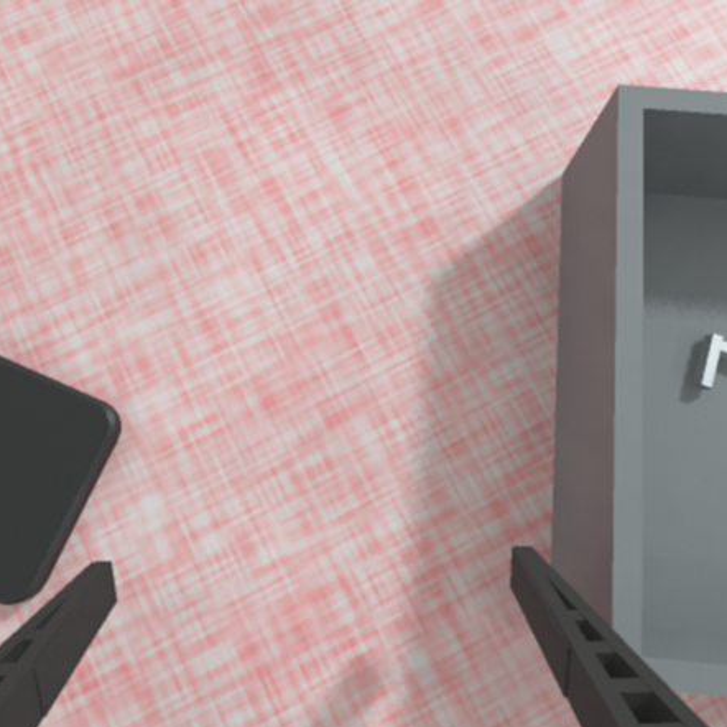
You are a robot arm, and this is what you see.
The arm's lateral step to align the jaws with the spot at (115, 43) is eight centimetres left.
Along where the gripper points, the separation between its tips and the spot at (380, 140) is ten centimetres.
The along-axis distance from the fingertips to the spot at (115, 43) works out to twelve centimetres.
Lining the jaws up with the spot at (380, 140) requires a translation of two centimetres right and twelve centimetres up.
